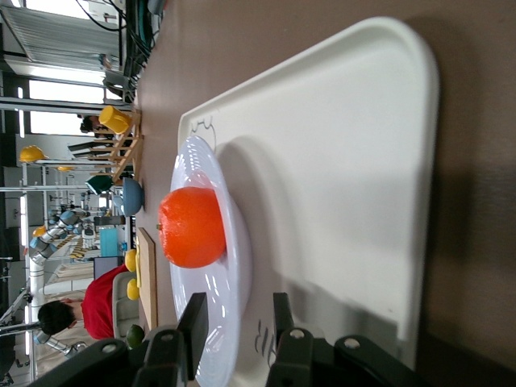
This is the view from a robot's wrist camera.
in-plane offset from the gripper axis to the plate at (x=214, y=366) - 2.2 cm left; 7.4 cm down
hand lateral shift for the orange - 4.5 cm left
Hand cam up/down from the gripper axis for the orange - Up
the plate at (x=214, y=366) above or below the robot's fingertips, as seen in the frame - Below
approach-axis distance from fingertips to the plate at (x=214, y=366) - 5.6 cm
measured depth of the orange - 26.4 cm
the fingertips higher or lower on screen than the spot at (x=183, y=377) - Higher
